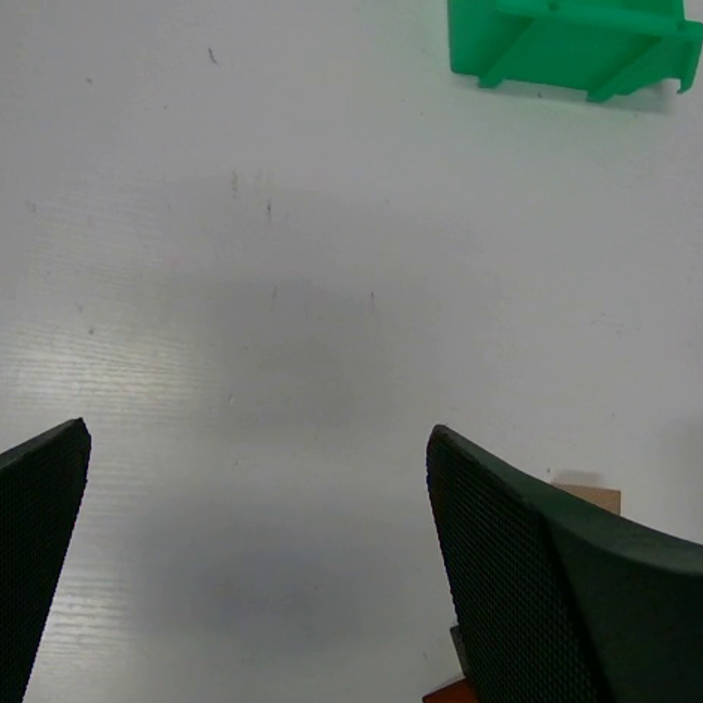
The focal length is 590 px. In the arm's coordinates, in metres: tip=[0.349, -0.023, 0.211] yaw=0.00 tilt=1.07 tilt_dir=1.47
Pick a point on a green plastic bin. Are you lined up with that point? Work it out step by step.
Green plastic bin: pixel (606, 48)
Spot straight below the gripper: (207, 453)
Error right in the picture ≈ 0.246 m
Error up in the picture ≈ 0.264 m
Picture right, in the arm's axes = (cos(yaw), sin(yaw)) = (cos(0.00), sin(0.00)) = (1.000, 0.000)
Picture up, in the arm's axes = (-sin(yaw), cos(yaw)) = (0.000, 1.000)
Move = error right · picture right + error up · picture up = 0.246 · (1.000, 0.000) + 0.264 · (0.000, 1.000) = (0.246, 0.264) m
New position = tip + move = (0.349, -0.023) + (0.246, 0.264) = (0.595, 0.241) m
Distance to move = √(0.246² + 0.264²) = 0.361 m
Lined up (within 0.02 m)? 0.361 ≥ 0.02, so no
